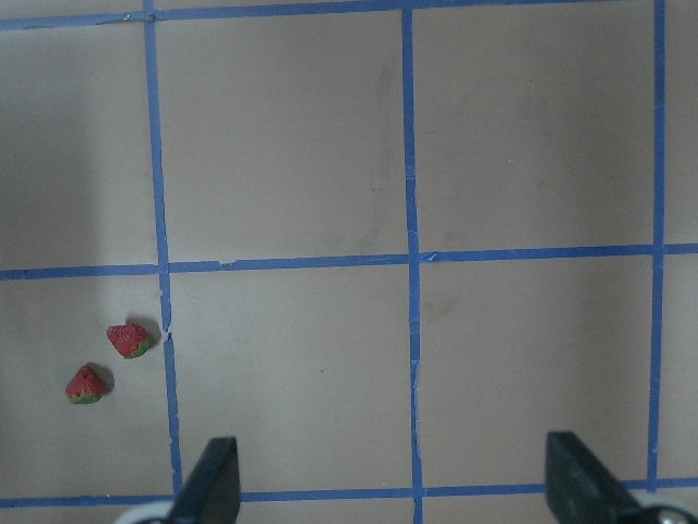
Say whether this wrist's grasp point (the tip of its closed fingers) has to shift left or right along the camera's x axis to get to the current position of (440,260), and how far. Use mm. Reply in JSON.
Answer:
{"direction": "right", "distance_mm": 74}

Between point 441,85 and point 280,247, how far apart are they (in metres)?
0.215

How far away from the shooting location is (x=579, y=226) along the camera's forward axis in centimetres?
48.5

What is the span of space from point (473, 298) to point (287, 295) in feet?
0.597

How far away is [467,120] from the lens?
0.476m

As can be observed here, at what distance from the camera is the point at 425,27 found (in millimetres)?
468

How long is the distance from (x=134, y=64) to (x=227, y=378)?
31.2 cm

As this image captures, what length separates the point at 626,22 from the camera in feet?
1.525

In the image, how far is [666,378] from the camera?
1.636ft

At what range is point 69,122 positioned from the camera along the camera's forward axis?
1.577ft

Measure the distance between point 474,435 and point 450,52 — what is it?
0.370 meters

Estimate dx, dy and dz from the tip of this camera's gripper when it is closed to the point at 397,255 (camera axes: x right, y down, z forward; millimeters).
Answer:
(33, -66, 330)

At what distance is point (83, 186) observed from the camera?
487 mm

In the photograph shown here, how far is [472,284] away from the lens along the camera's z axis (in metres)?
0.492

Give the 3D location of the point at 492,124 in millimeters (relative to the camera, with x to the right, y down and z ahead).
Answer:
(134, -131, 477)

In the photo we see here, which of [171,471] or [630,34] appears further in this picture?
[171,471]

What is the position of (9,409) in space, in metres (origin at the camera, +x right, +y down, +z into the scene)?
(-0.346, 0.148, 0.511)

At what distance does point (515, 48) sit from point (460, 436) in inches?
14.82

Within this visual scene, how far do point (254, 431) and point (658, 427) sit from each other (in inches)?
15.90

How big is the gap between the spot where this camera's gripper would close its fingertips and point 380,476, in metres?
0.386

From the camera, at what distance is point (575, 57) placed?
0.469m

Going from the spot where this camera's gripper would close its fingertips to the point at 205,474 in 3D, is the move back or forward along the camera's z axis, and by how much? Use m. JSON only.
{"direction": "back", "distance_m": 0.037}

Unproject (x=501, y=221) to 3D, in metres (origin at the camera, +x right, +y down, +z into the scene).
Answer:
(0.144, -0.041, 0.486)

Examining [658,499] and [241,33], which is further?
[658,499]
